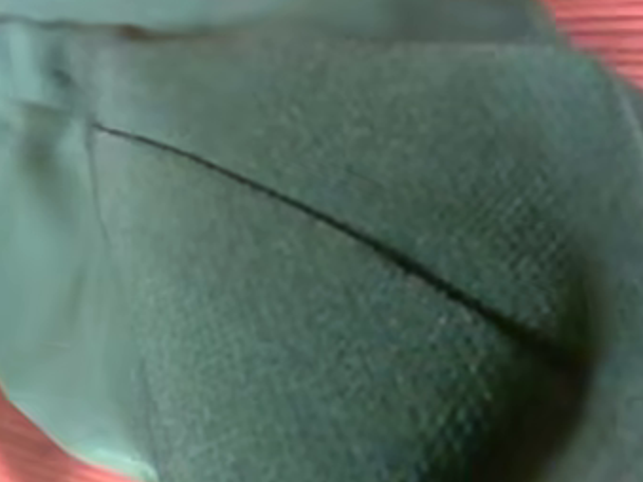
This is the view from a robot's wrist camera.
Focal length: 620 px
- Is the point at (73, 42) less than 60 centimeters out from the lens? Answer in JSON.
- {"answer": true}
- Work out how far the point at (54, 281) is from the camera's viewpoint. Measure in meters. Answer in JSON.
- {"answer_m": 0.255}
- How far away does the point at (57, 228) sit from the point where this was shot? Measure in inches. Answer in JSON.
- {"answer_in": 9.9}
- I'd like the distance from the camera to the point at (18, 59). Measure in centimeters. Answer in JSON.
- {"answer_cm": 24.8}
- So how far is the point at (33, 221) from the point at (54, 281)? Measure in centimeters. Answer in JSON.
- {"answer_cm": 2.8}
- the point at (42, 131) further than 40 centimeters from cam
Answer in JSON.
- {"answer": false}
